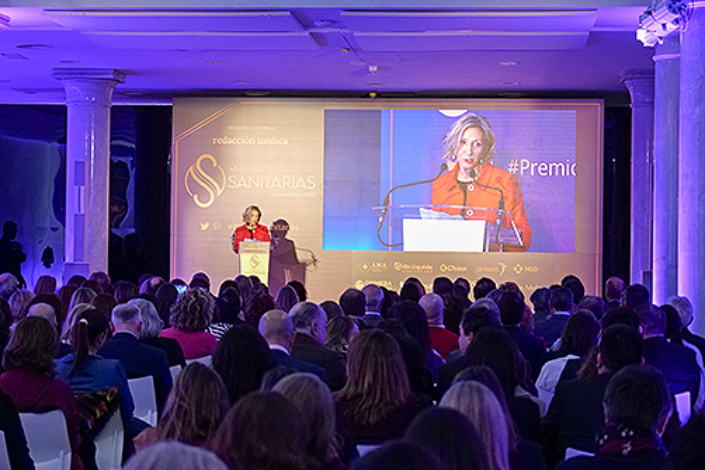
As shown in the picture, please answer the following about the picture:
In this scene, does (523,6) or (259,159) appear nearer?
(523,6)

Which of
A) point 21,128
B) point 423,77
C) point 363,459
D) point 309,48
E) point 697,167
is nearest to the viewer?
point 363,459

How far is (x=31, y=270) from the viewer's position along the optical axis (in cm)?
1888

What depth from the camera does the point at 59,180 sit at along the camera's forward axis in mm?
18905

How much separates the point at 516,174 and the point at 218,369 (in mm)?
12375

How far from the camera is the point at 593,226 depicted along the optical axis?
16.7 meters

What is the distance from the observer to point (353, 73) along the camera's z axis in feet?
50.0

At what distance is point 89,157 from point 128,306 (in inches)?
404

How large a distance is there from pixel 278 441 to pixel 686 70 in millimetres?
7836

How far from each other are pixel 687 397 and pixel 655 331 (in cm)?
97

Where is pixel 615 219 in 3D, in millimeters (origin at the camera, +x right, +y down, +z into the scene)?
(4381, -257, 17466)

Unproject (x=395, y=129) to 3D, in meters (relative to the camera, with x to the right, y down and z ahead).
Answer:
(0.69, -1.70, 16.91)

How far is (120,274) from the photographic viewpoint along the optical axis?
18142 mm

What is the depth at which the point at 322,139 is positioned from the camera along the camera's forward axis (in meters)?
17.0

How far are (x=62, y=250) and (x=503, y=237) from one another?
800 centimetres

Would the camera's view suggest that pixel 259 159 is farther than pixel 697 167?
Yes

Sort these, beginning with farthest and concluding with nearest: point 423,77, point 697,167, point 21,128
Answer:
point 21,128 > point 423,77 > point 697,167

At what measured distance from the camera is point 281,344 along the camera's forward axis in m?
5.73

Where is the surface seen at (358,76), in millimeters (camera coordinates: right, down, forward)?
(93, -2361, 15536)

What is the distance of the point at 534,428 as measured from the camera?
4.47 metres

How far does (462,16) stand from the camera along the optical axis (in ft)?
34.5

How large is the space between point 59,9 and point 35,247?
9.23m

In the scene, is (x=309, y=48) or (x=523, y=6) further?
(x=309, y=48)
